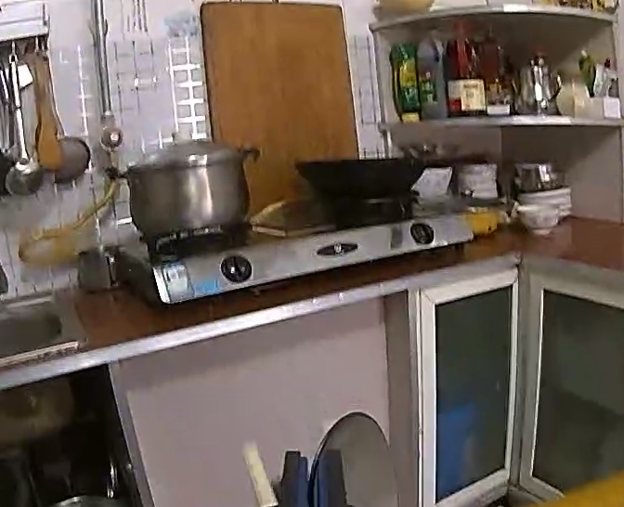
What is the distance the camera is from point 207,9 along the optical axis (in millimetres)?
1413

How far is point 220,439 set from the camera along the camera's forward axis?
100.3 centimetres

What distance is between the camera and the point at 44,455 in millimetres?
1219

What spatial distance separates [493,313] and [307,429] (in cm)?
48.8

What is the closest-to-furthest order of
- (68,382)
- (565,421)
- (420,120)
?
(68,382)
(565,421)
(420,120)

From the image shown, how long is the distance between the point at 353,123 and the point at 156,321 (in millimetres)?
946

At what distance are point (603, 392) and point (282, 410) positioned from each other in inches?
27.19

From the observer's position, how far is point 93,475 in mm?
1219

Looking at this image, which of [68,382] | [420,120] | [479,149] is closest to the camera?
[68,382]

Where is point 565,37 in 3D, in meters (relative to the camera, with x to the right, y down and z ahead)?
(0.782, -0.698, 1.589)

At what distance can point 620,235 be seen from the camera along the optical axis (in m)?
1.38

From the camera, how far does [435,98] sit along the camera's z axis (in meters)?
1.63

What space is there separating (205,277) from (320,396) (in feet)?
1.11

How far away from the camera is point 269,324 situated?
1.02 meters

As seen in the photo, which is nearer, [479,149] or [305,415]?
[305,415]

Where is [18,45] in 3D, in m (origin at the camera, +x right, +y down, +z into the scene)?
(-0.678, -0.509, 1.159)

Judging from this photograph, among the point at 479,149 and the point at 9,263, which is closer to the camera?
the point at 9,263

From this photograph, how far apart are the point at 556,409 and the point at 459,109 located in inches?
34.01

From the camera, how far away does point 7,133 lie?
115.3cm

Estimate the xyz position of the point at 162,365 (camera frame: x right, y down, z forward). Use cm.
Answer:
(-25.2, 18.3, 92.5)

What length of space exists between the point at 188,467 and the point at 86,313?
0.35 m

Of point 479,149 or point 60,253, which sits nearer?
point 60,253

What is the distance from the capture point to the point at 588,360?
3.706 feet
